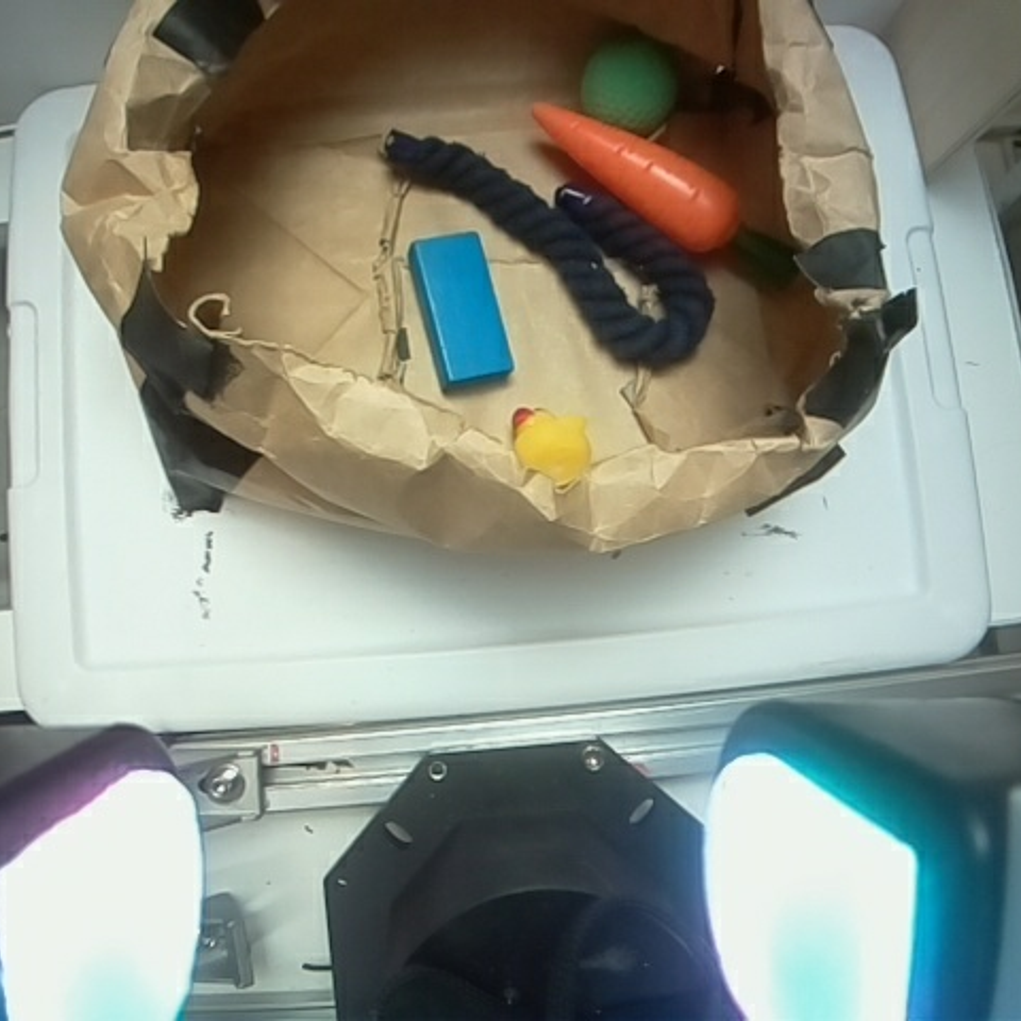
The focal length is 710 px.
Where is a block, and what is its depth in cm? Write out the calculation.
Location: (460, 309)
Endpoints: (425, 320), (499, 299)
Span in pixels = sqrt((499 - 425)^2 + (320 - 299)^2) = 77 px
True span ≈ 3.2 cm
Depth = focal length * true span / span in pixels = 710 * 3.2 / 77 = 29.5 cm
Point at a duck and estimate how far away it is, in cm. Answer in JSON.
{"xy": [551, 443], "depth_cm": 27.6}
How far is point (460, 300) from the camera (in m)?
0.29
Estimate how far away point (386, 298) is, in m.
0.30
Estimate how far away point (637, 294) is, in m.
0.30
